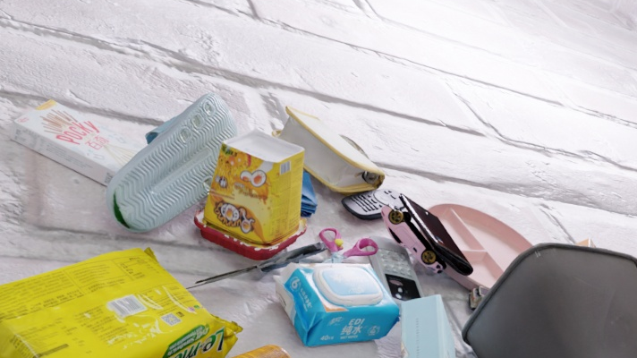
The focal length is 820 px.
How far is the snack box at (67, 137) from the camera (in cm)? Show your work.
Edges: (21, 114), (124, 165)
Actual span across the view ≈ 14.2 cm
Span in the image = √((124 − 21)² + (165 − 114)²) = 115 px
Depth = focal length × actual span / span in the image = 820 × 14.2 / 115 = 101.3 cm
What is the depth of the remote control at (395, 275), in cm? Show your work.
Edges: (371, 235), (405, 301)
Actual span across the view ≈ 9.9 cm
Span in the image = √((405 − 371)² + (301 − 235)²) = 74 px
Depth = focal length × actual span / span in the image = 820 × 9.9 / 74 = 109.7 cm
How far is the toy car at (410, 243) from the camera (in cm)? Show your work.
Edges: (385, 205), (435, 272)
Actual span across the view ≈ 11.5 cm
Span in the image = √((435 − 385)² + (272 − 205)²) = 84 px
Depth = focal length × actual span / span in the image = 820 × 11.5 / 84 = 112.3 cm
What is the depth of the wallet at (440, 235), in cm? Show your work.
Edges: (404, 194), (461, 274)
Actual span across the view ≈ 13.8 cm
Span in the image = √((461 − 404)² + (274 − 194)²) = 98 px
Depth = focal length × actual span / span in the image = 820 × 13.8 / 98 = 115.5 cm
